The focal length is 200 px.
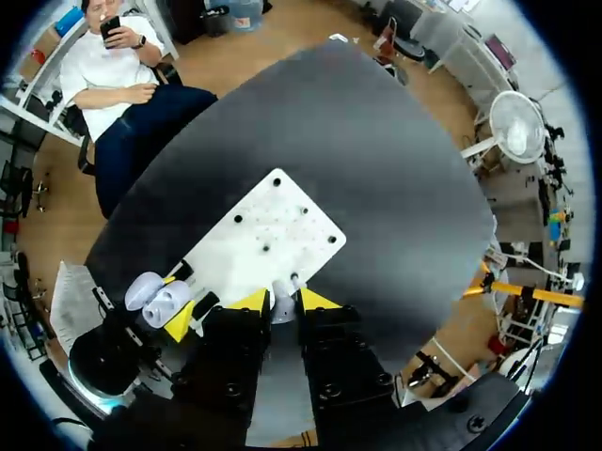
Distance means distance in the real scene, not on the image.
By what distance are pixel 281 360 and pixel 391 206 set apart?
13.16 inches

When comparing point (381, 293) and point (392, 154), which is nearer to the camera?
point (381, 293)

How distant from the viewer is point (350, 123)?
32.4 centimetres

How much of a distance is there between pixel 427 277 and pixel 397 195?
0.176 meters

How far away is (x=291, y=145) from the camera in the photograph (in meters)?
0.315

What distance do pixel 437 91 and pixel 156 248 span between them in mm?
2382

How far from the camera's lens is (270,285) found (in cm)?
29.2

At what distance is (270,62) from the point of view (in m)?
1.132

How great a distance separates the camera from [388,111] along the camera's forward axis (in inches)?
13.11

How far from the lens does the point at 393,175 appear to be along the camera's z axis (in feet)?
1.055

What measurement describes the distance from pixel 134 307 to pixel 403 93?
22.99 inches

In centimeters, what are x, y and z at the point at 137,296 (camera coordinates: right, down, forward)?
(-11.6, 5.9, 11.1)

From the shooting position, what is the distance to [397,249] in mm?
312

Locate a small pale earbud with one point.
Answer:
(281,306)

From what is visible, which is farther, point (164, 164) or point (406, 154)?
point (406, 154)

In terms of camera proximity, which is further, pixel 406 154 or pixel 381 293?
pixel 406 154

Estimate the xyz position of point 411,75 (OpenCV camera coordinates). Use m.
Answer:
(1.152, -1.364, 1.250)

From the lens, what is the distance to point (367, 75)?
33.8cm
